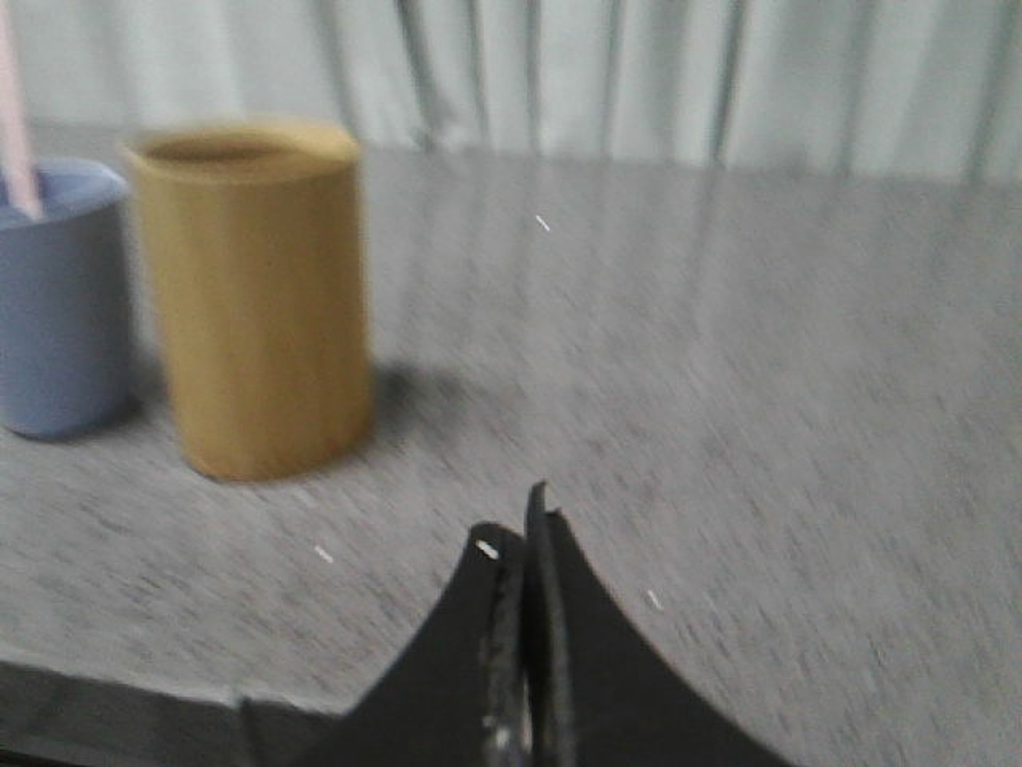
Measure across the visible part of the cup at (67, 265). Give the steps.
Physical size ≈ 12.3 cm
Edges: (67, 158), (67, 438)
Size in pixels = 438 - 158 = 280 px
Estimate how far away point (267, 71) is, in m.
0.803
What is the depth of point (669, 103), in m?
0.740
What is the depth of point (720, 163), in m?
0.742
